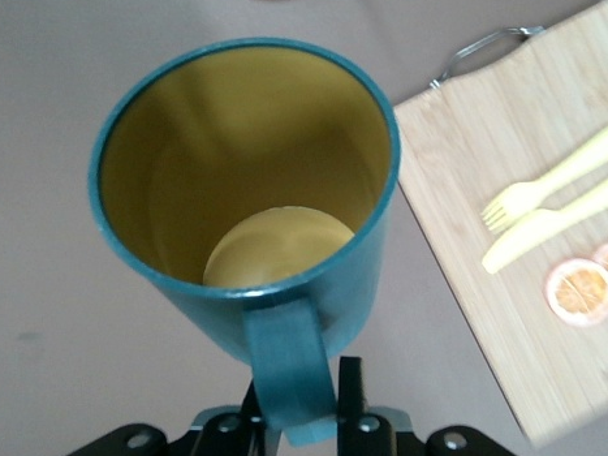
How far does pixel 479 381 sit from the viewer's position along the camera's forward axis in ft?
1.526

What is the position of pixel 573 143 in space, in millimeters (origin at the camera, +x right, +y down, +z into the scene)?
(240, -75, 429)

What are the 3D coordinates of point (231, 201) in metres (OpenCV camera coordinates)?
(-0.029, -0.011, 0.208)

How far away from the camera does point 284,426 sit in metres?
0.128

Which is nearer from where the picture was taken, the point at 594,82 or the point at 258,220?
the point at 258,220

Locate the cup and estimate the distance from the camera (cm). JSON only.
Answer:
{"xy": [248, 203], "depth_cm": 21.7}

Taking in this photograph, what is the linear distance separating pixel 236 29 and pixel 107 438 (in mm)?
397

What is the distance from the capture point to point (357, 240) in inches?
4.85

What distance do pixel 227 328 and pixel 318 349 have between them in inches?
1.19

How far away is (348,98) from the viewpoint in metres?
0.158

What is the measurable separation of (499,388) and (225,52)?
16.81 inches

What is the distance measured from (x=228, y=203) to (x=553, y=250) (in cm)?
34.4

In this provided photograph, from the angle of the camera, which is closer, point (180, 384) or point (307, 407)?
point (307, 407)

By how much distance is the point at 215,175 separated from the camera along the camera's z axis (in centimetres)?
19.0

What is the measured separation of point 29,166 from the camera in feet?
1.510

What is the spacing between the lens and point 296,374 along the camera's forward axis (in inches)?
4.84

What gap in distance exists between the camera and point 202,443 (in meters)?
0.115

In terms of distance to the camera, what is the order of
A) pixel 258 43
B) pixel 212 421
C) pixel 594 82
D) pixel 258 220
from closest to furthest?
pixel 212 421 < pixel 258 43 < pixel 258 220 < pixel 594 82
